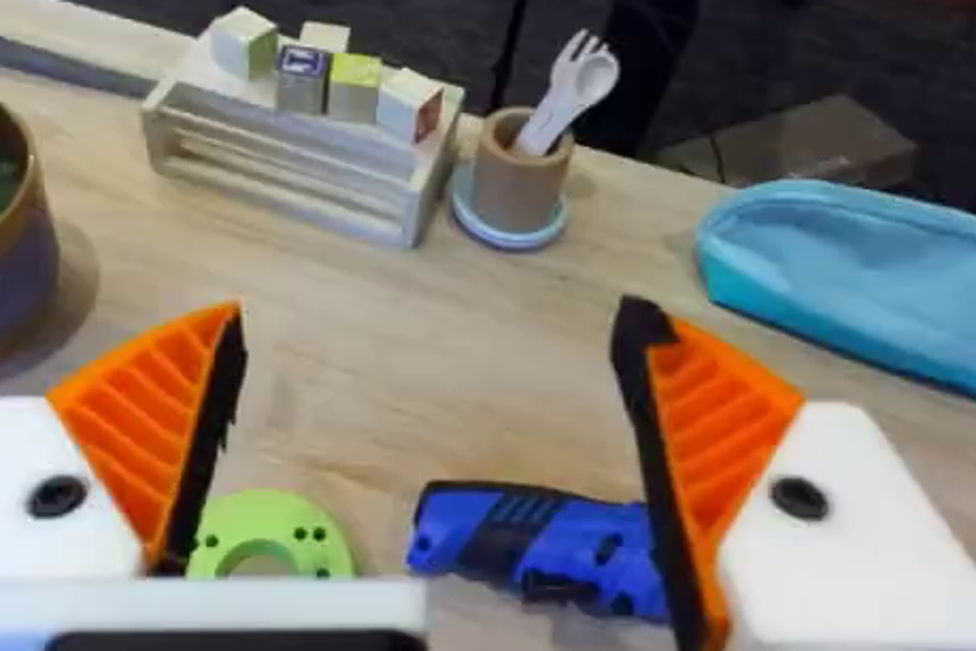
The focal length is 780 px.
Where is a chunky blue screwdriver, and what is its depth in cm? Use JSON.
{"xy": [541, 547], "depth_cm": 35.1}
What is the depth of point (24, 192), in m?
0.362
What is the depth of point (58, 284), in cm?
42.9
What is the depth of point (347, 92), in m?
0.476
